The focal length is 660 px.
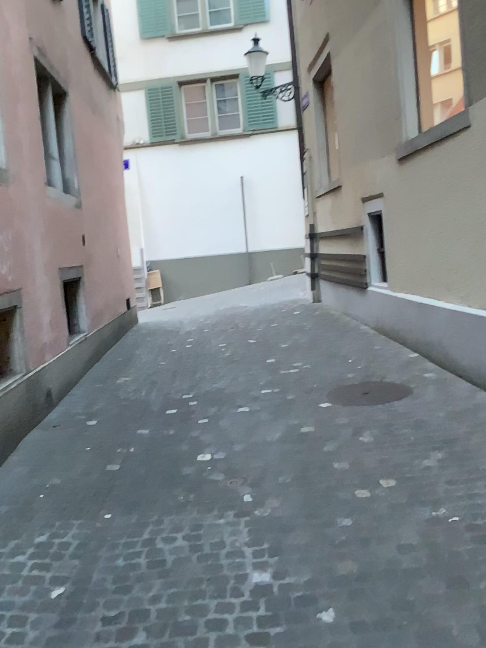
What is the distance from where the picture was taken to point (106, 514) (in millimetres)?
3525

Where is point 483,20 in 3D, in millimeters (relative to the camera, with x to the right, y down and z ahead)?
(1654, -2084, 4450)

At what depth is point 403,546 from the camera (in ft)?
9.57

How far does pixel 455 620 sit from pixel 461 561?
39 centimetres

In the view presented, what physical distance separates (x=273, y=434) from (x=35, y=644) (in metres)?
2.36

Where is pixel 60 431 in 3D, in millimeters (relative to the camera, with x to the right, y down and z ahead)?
(-1367, 802, 4933)

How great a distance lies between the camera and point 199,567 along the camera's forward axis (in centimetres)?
292

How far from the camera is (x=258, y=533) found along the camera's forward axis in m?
3.19

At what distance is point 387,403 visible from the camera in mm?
4942

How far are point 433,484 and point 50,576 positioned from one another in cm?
194

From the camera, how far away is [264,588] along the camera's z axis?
2700 millimetres

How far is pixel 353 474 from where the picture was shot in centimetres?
373

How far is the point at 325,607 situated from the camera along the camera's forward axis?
2532mm

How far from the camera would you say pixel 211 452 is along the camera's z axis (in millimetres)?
4352

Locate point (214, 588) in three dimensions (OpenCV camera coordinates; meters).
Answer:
(-0.12, 1.07, 2.73)
